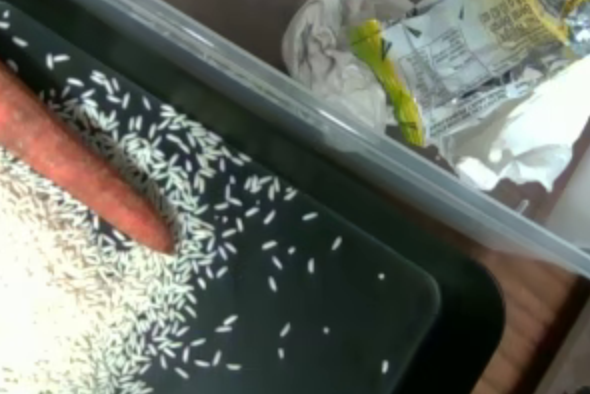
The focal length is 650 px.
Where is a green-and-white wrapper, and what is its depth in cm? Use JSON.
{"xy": [485, 25], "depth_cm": 25.9}
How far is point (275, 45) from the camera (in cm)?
29.4
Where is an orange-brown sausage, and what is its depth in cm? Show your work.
Pixel: (39, 135)
Edges: (28, 165), (64, 123)
Apparent size = sqrt((64 - 28)^2 + (165 - 123)^2) = 55 px
Real size ≈ 2.2 cm
Depth = focal length * real size / apparent size = 650 * 2.2 / 55 = 26.0 cm
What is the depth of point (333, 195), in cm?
29.3
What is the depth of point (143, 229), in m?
0.271
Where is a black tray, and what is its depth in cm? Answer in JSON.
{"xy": [409, 333], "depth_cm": 30.2}
